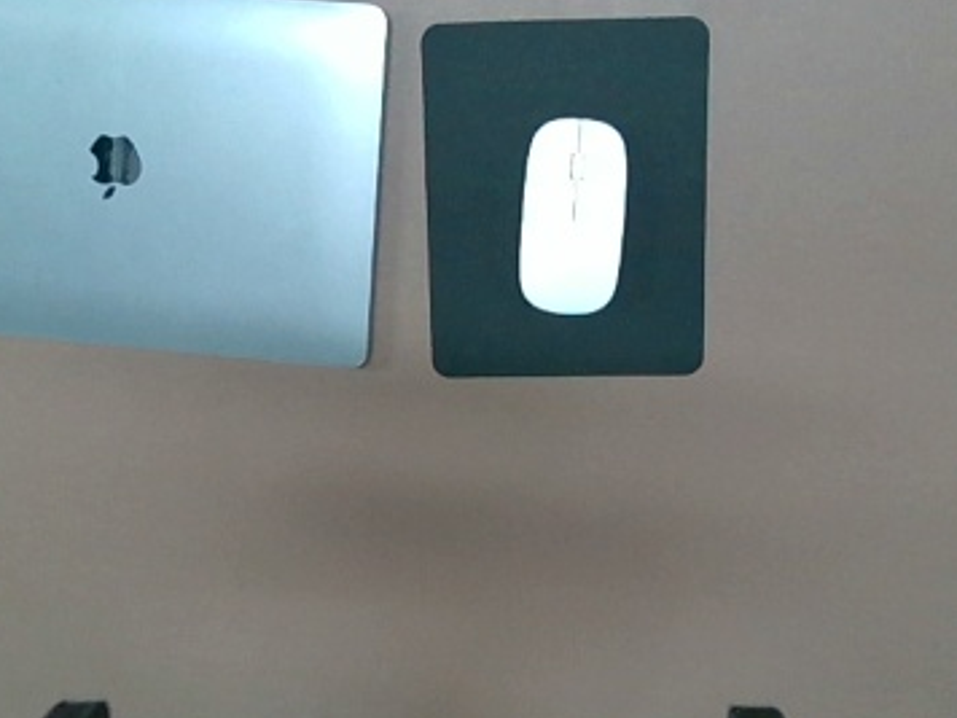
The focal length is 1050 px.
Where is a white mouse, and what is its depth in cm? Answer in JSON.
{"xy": [576, 157], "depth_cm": 60.4}
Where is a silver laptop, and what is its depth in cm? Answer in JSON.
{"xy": [135, 165], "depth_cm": 60.7}
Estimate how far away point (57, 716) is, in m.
0.15
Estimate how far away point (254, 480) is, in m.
0.66
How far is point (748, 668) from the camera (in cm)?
66.7
